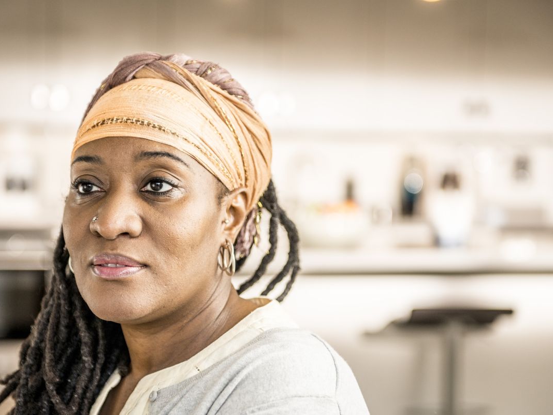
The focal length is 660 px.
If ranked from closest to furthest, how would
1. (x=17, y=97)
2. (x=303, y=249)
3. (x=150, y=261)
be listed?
(x=150, y=261) < (x=303, y=249) < (x=17, y=97)

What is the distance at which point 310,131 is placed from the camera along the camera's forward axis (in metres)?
4.42

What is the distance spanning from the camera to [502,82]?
4.53m

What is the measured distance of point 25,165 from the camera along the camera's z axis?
4.29 m

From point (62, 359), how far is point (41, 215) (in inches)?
135

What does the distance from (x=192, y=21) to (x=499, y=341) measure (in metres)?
2.68

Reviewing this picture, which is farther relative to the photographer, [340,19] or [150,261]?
[340,19]

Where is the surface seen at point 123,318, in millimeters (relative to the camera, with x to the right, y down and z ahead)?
(-205, 148, 881)

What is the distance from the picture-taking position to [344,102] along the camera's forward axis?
14.5ft

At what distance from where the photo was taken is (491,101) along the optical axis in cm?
453

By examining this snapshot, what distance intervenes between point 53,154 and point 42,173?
0.15m

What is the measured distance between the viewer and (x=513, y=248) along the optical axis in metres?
3.43

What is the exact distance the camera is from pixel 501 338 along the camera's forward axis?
3111 millimetres

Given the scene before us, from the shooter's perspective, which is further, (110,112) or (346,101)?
(346,101)

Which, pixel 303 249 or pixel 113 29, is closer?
pixel 303 249

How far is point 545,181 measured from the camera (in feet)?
15.6

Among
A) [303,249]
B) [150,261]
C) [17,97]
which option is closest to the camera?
[150,261]

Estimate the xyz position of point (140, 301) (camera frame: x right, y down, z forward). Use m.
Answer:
(-0.18, 0.12, 0.88)

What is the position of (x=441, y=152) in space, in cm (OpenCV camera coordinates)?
(117, -39, 470)

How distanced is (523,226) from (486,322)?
2169 millimetres

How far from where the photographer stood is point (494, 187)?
4.73 metres

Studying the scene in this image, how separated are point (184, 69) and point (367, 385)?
240cm

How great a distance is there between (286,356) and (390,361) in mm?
2349
